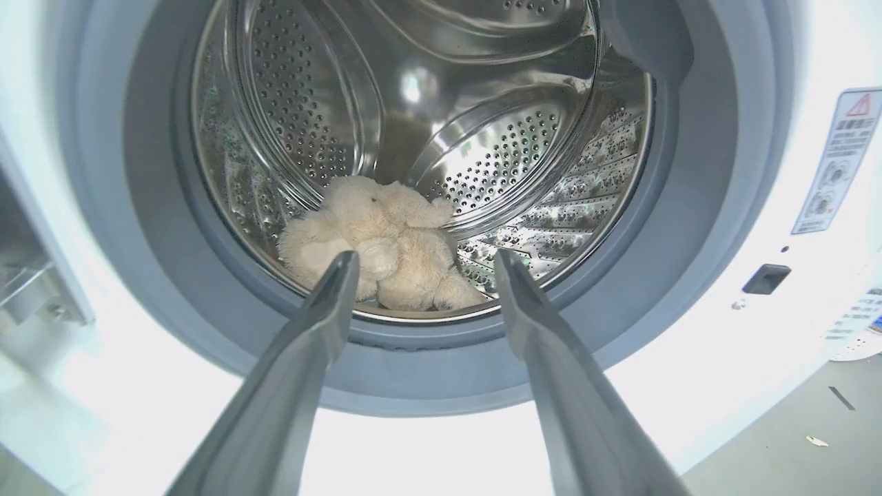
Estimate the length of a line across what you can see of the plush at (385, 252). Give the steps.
Physical size ~ 14.1 cm
Opposite edges: (375, 296), (403, 185)
Size in pixels = sqrt((403 - 375)**2 + (296 - 185)**2) = 114 px
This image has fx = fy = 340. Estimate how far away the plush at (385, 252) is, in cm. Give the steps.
Distance from the camera = focal length * physical size / size in pixels = 340 * 14.1 / 114 = 42.1 cm
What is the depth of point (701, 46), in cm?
13.7
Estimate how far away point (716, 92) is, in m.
0.141
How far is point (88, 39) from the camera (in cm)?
11.3
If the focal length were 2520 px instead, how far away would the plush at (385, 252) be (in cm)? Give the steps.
Distance from the camera = focal length * physical size / size in pixels = 2520 * 14.1 / 114 = 311.7 cm
